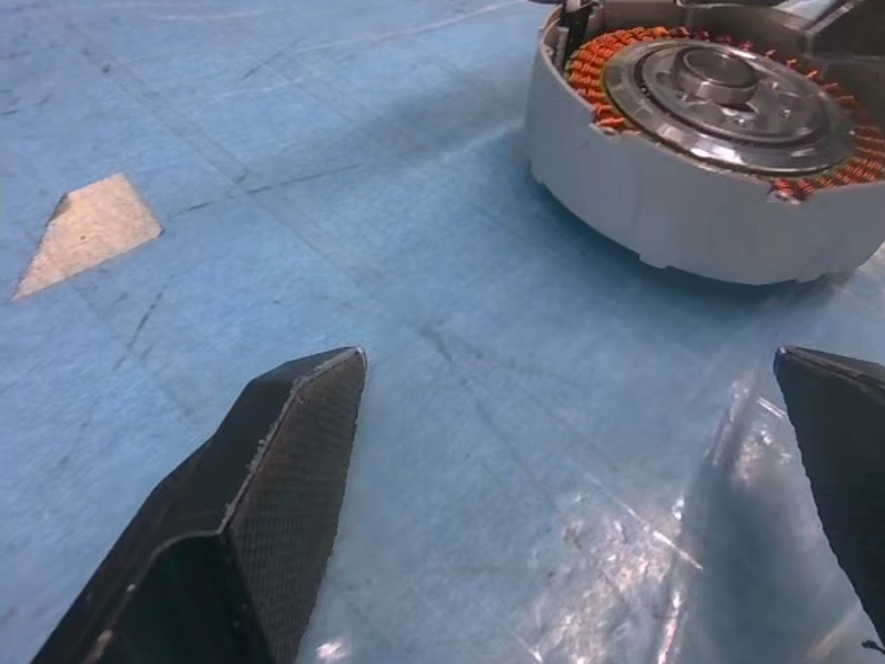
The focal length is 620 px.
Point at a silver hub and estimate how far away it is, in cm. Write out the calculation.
Position in the image: (716, 101)
Edge pixels: (604, 70), (852, 143)
Apparent size = √((852 − 604)² + (143 − 70)²) = 259 px
Actual size ≈ 5.8 cm
Depth = focal length × actual size ÷ apparent size = 620 × 5.8 ÷ 259 = 13.9 cm
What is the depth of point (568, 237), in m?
0.15
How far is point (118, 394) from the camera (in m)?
0.10
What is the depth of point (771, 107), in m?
0.14
